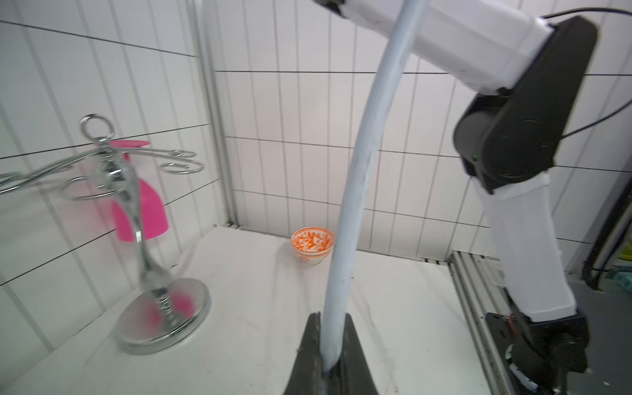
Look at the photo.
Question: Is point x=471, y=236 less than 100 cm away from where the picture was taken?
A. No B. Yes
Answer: B.

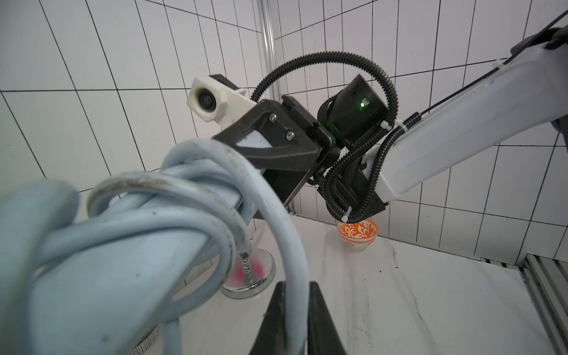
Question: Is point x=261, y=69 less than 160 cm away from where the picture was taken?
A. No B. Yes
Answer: B.

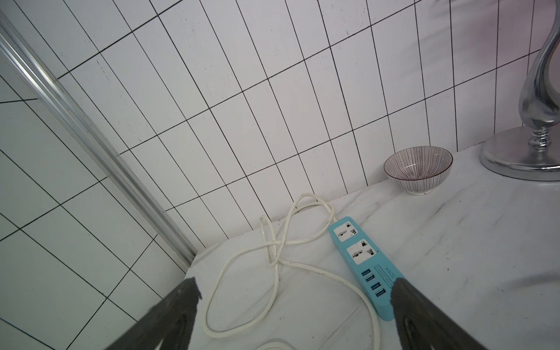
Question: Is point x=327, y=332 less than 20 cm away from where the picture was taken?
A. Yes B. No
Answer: B.

